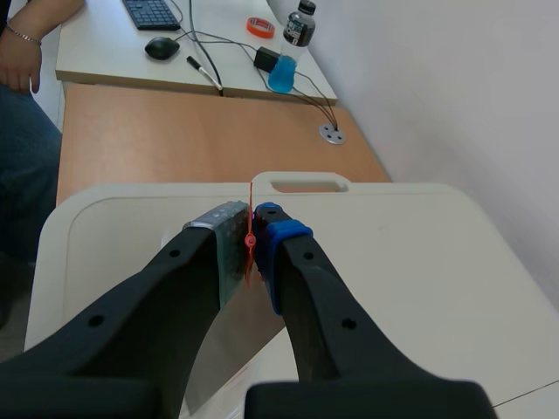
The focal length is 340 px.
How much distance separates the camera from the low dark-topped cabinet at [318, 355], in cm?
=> low dark-topped cabinet not visible
